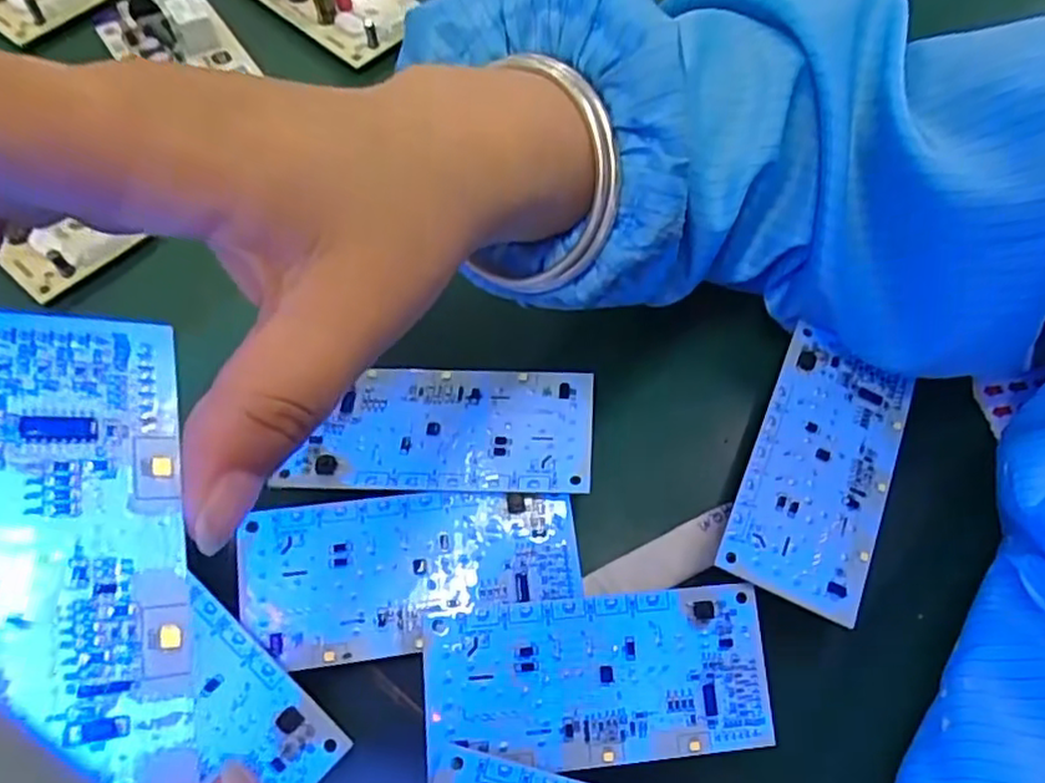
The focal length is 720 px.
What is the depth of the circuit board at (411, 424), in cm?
27.2
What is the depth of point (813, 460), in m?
0.274
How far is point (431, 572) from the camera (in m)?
0.247
